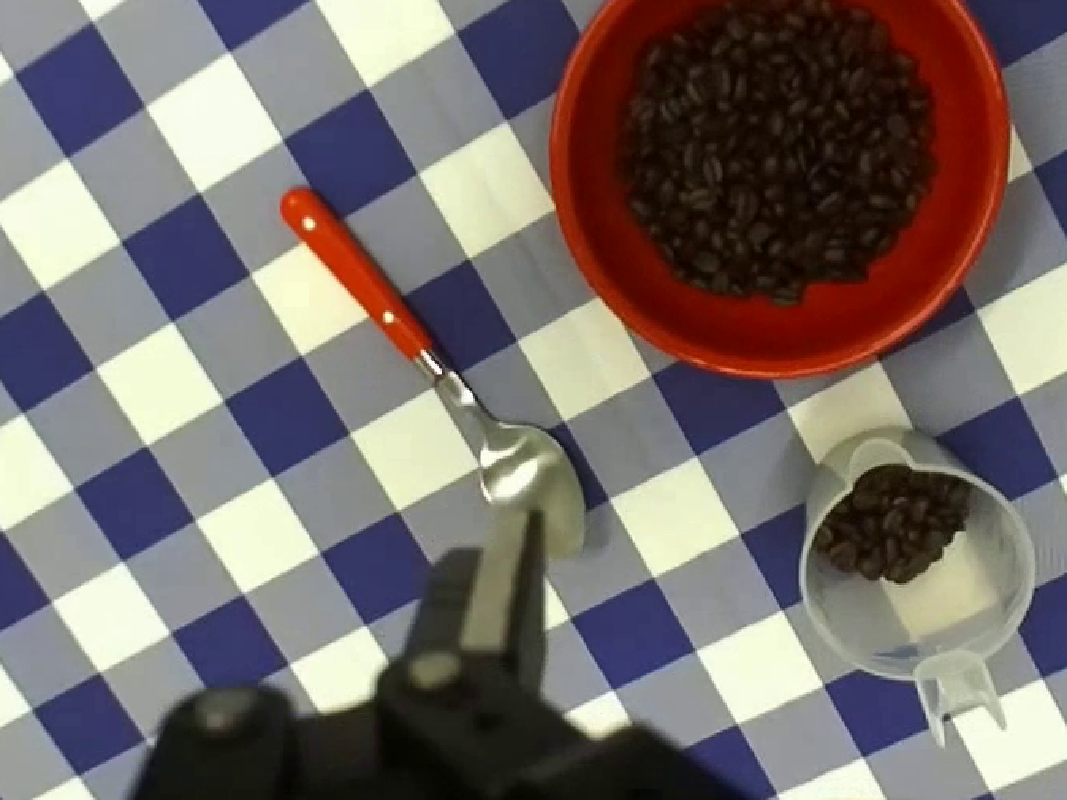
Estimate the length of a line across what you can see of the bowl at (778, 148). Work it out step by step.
Actual size ≈ 16.3 cm
Opposite edges: (551, 148), (1007, 148)
Size in pixels = 1007 - 551 = 456 px
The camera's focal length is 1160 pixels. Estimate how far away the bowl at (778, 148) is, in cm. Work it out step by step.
Depth = focal length × actual size / size in pixels = 1160 × 16.3 / 456 = 41.5 cm
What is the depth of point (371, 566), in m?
0.536
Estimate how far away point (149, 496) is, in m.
0.538
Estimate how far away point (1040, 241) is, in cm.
47.1
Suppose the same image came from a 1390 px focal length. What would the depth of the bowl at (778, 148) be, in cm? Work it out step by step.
Depth = focal length × actual size / size in pixels = 1390 × 16.3 / 456 = 49.7 cm
